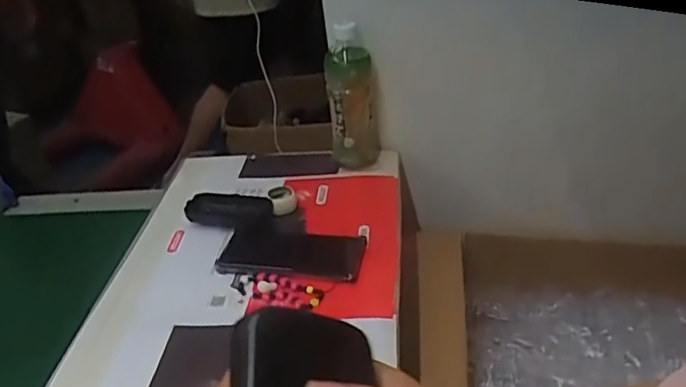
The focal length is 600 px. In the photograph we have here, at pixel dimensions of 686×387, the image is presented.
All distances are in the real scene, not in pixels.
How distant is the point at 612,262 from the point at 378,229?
38.8cm

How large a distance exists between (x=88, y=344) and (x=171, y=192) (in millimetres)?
231

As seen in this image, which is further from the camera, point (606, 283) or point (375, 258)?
point (606, 283)

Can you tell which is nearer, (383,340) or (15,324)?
(383,340)

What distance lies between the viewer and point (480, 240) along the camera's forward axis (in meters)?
0.912

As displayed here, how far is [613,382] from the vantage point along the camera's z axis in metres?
0.810

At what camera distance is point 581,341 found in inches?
33.88

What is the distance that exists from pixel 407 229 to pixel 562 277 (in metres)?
0.254

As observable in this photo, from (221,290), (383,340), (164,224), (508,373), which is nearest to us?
(383,340)

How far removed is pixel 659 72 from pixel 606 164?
16.0cm

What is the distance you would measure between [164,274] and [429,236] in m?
0.386

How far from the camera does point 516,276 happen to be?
0.923 m

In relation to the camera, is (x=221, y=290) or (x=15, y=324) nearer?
(x=221, y=290)

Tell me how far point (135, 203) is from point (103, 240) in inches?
3.41

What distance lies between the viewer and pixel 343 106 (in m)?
0.802

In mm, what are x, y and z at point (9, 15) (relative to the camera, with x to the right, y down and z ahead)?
(-706, -376, 1279)

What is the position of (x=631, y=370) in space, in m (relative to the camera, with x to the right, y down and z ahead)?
(0.392, 0.240, 0.820)

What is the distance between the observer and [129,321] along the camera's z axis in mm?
670

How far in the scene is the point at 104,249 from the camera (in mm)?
847

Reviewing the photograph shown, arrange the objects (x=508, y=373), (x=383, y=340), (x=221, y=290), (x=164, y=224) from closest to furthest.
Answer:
(x=383, y=340), (x=221, y=290), (x=164, y=224), (x=508, y=373)

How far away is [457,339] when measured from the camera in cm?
104.9

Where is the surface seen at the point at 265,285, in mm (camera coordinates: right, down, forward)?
(-84, 101, 657)

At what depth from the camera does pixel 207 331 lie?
2.025 ft
